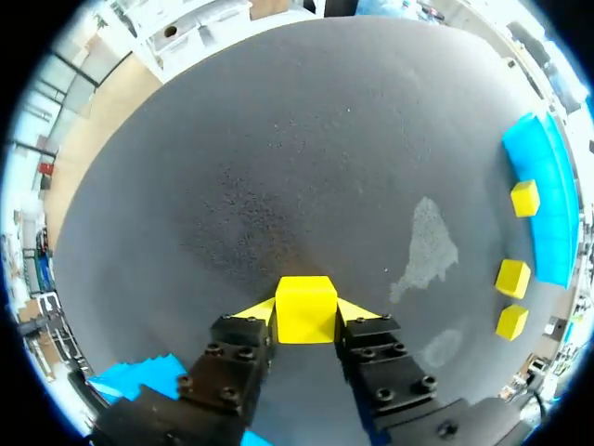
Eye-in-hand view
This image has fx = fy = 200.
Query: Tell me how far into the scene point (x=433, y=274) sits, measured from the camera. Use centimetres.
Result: 11.8 cm.
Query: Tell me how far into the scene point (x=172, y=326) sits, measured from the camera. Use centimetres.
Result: 11.3 cm.
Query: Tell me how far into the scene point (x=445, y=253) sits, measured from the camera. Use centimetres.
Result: 11.9 cm.
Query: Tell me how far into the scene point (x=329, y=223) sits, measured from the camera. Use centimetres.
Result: 11.7 cm.
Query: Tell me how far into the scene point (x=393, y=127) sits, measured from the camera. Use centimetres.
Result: 12.0 cm.
